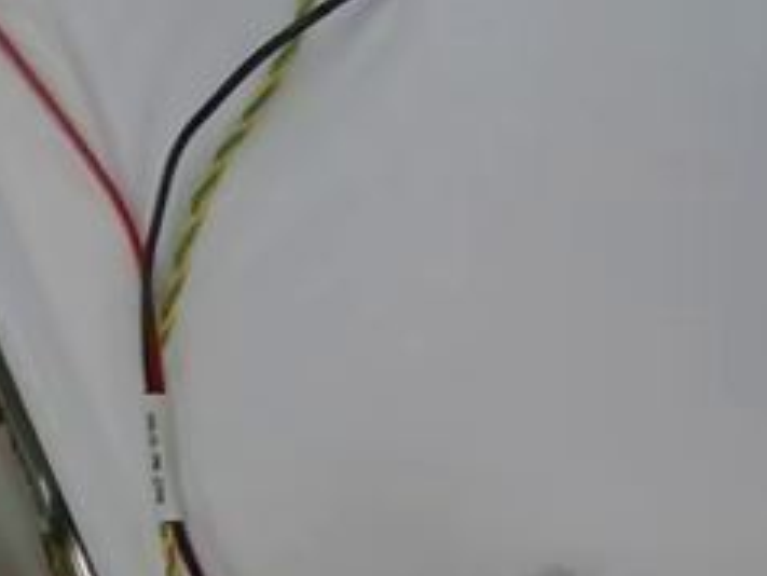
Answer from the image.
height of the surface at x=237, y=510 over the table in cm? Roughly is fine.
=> About 0 centimetres
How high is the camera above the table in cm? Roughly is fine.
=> About 22 centimetres
